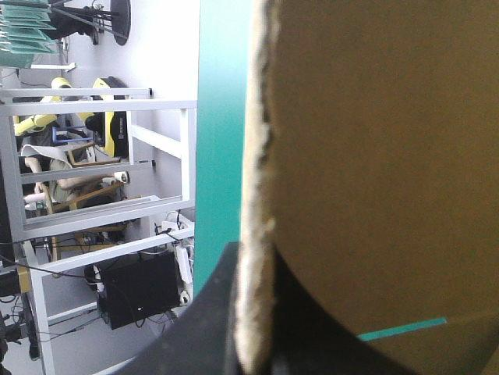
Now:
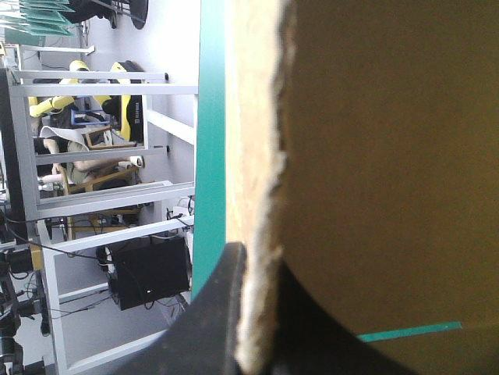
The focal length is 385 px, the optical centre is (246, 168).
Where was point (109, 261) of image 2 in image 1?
[98, 279]
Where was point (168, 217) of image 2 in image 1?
[157, 232]
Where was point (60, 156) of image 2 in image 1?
[42, 175]
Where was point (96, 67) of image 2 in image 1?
[77, 84]
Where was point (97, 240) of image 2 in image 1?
[84, 258]
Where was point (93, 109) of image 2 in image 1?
[75, 126]
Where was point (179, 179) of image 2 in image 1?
[166, 193]
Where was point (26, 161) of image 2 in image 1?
[11, 181]
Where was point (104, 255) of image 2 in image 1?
[92, 273]
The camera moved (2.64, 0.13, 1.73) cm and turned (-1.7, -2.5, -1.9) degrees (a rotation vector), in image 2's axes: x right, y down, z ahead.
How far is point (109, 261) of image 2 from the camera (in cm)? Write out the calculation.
Match in image 1: (98, 279)
Lens distortion: small
Corrected for the turn = (98, 279) rotated by (1.7, 2.5, 1.9) degrees = (115, 261)
Disparity in x = 115 − 109 = 6 px, too small to triangulate
Estimated depth ≈ 223.4 cm
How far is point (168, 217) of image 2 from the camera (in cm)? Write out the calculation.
Match in image 1: (157, 232)
Lens distortion: small
Corrected for the turn = (157, 232) rotated by (1.7, 2.5, 1.9) degrees = (173, 217)
Disparity in x = 173 − 168 = 5 px, too small to triangulate
Estimated depth ≈ 279.4 cm
